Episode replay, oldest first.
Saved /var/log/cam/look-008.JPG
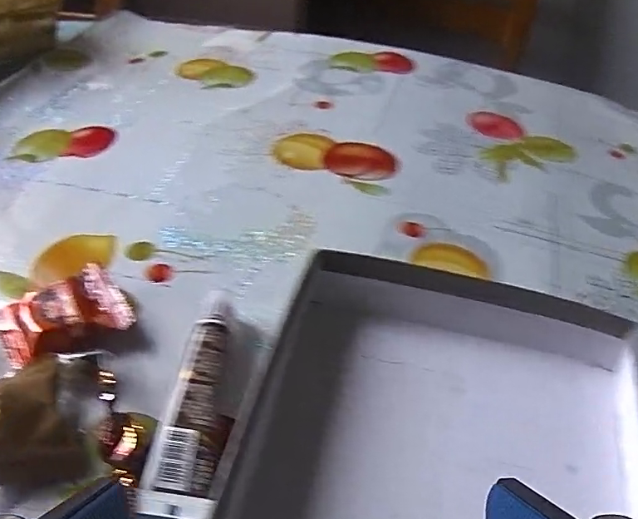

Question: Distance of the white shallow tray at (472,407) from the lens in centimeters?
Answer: 31.0

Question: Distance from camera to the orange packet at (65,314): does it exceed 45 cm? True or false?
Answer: False.

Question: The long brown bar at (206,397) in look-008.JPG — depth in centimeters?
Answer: 29.2

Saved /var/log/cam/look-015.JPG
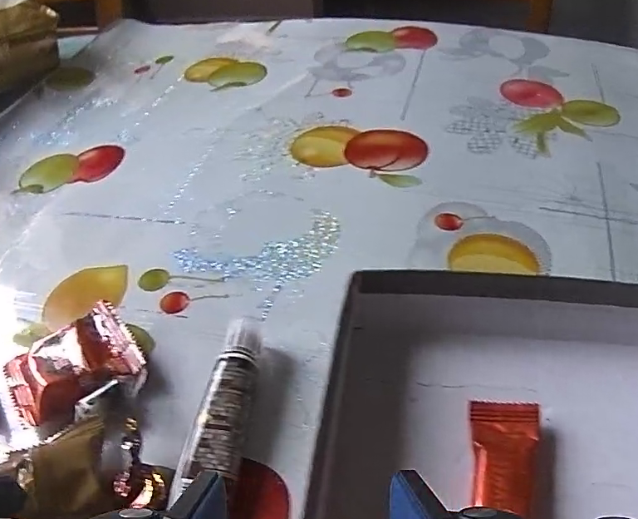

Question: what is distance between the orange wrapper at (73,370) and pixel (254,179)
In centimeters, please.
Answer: 19.9

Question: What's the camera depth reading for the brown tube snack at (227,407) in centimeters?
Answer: 27.2

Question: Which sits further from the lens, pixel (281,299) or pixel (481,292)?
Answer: pixel (281,299)

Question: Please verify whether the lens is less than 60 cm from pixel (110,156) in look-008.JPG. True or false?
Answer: True.

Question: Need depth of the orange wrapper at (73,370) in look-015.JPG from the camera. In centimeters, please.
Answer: 29.1

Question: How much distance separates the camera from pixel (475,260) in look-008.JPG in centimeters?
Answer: 41.0

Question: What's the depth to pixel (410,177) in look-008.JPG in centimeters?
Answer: 48.3

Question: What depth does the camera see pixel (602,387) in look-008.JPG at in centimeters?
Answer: 32.7

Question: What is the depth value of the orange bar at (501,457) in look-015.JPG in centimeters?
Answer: 24.2

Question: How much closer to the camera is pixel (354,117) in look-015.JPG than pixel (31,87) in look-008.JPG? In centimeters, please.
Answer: 8.3

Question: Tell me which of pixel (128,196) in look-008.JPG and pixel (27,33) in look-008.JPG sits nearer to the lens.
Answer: pixel (128,196) in look-008.JPG

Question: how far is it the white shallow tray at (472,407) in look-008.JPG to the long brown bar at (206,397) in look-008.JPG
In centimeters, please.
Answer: 13.7

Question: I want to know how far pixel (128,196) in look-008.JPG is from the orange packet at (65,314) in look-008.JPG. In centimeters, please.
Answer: 14.3

